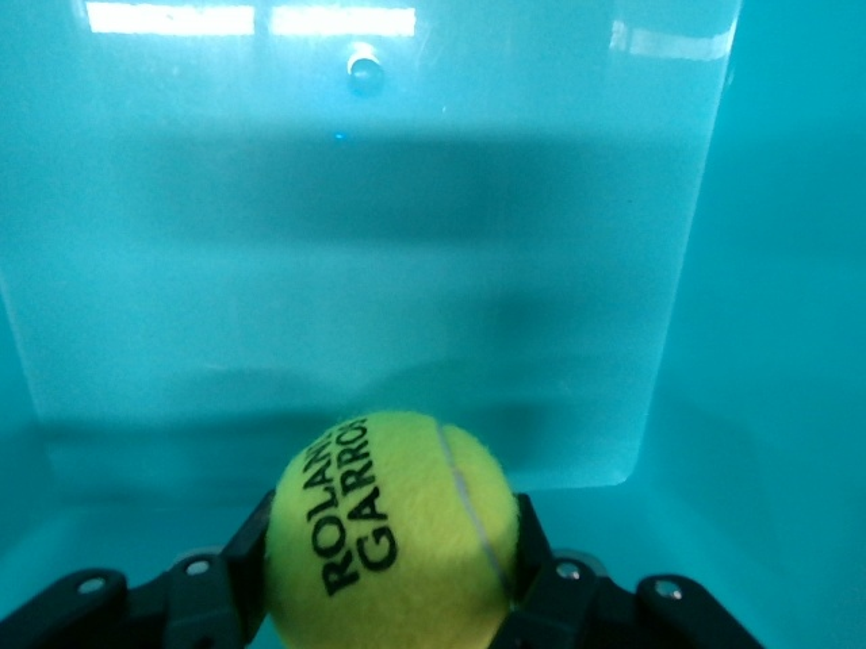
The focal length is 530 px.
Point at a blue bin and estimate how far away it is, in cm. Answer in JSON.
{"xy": [563, 229], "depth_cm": 17.8}
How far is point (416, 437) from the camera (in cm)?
13.2
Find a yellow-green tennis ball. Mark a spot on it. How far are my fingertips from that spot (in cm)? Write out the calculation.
Where the fingertips would meet: at (401, 517), depth ≈ 16.4 cm
Yellow-green tennis ball: at (393, 530), depth ≈ 11.0 cm
Forward = object depth - fingertip depth = 11.0 - 16.4 = -5.4 cm
Right of the fingertips ≈ 0.2 cm
Down from the fingertips ≈ -1.7 cm
Total distance = sqrt(forward^2 + right^2 + down^2) = sqrt((-5.4)^2 + 0.2^2 + (-1.7)^2) = 5.7 cm
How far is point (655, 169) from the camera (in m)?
0.17
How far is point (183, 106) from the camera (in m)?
0.15
